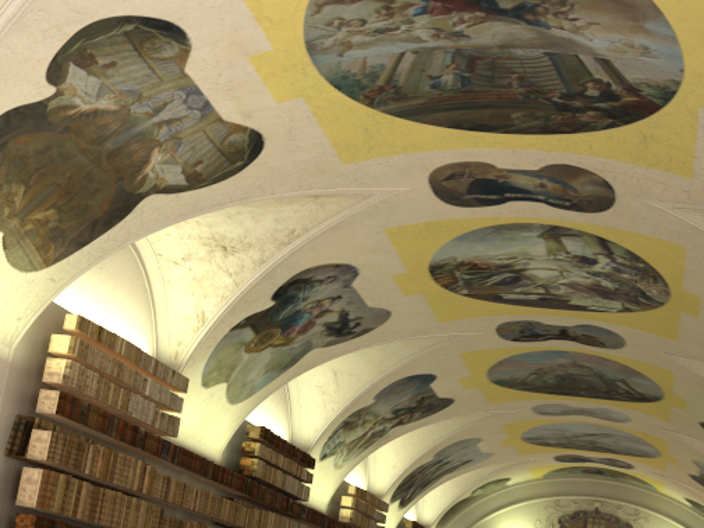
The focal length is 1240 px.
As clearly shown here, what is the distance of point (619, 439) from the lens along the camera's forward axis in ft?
111

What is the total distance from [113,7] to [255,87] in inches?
93.6

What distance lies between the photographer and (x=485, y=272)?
800 inches

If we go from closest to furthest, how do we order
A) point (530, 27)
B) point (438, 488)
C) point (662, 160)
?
1. point (530, 27)
2. point (662, 160)
3. point (438, 488)

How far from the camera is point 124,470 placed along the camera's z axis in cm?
1666

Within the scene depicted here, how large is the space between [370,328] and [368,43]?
1010 cm

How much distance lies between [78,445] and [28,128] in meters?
4.59

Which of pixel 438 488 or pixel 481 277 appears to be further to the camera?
pixel 438 488

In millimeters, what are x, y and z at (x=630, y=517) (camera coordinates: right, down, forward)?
(9226, 8414, 41408)

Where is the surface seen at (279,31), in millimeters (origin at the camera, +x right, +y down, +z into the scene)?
(-732, -2344, 12440)

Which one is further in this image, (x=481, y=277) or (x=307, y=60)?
(x=481, y=277)

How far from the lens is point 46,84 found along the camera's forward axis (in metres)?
12.0

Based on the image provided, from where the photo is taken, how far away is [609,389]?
27.9 m

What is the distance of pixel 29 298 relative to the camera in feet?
47.6

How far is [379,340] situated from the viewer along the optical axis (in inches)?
913

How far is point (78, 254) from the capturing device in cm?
1478

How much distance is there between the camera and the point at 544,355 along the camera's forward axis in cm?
2571

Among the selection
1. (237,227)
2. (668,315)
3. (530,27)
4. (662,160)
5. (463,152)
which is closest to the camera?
(530,27)

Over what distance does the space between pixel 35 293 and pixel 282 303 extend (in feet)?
18.6

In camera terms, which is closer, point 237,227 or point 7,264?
point 7,264

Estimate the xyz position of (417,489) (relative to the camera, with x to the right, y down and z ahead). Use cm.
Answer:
(190, 657, 3601)

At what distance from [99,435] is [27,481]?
1.77 meters

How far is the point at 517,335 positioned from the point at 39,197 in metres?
12.8
